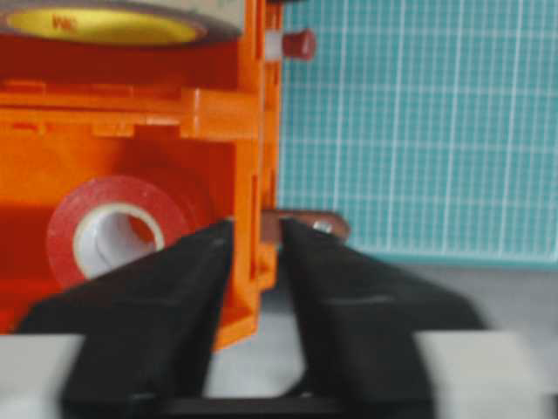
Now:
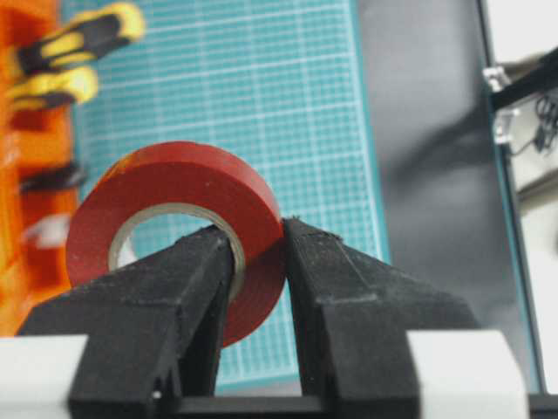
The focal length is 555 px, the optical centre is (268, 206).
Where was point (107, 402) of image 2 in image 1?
on the gripper
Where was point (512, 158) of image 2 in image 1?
out of view
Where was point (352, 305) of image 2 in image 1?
on the gripper
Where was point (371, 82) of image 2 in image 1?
out of view
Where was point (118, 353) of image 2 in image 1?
on the gripper
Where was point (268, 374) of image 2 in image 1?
[413, 258]
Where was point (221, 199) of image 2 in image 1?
moved
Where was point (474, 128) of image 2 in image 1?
out of view
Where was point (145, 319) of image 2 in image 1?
on the gripper
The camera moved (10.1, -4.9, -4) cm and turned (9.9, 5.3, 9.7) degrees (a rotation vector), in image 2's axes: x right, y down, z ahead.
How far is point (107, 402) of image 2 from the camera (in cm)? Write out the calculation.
In image 1: it moves with the camera, so can't triangulate
Depth by eye ≈ 6.6 cm
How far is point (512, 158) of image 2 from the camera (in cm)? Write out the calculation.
In image 1: out of view, so can't triangulate
Depth by eye ≈ 56.4 cm
